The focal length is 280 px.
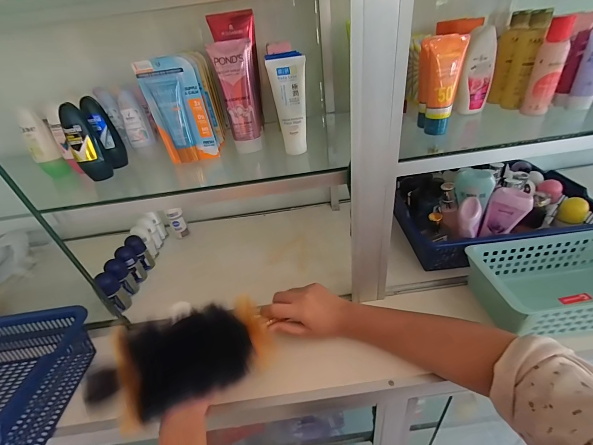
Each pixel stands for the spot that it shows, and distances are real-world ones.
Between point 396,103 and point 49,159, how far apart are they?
1.775 feet

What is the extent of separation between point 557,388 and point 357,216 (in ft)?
0.888

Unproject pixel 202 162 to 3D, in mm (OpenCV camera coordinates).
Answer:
(-156, -99, 464)

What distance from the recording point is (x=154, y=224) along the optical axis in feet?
2.243

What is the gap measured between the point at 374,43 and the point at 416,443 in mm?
966

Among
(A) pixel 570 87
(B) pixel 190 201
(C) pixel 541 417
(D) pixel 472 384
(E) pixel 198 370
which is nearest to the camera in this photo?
(C) pixel 541 417

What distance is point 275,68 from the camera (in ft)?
1.252

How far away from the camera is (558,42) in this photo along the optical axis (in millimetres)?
401

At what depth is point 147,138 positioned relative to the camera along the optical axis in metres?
0.467

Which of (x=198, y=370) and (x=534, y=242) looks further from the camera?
(x=534, y=242)

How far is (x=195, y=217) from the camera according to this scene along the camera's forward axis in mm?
718

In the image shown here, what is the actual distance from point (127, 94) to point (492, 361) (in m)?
0.625

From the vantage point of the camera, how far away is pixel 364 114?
0.318 m

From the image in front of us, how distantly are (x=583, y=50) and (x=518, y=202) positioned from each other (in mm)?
245

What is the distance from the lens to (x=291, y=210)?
2.526 feet

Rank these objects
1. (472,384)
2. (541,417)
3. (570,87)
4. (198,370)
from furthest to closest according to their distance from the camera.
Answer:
1. (570,87)
2. (198,370)
3. (472,384)
4. (541,417)

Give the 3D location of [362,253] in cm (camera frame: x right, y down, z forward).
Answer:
(10.2, 4.7, 42.9)

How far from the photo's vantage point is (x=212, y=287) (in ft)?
2.610

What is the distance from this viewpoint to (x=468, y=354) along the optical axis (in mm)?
346

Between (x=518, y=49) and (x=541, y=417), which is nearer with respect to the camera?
(x=541, y=417)

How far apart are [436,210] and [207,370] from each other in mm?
470

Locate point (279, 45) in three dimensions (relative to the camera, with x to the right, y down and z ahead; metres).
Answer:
(-0.029, -0.302, 0.478)

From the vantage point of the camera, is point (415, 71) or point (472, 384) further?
point (415, 71)
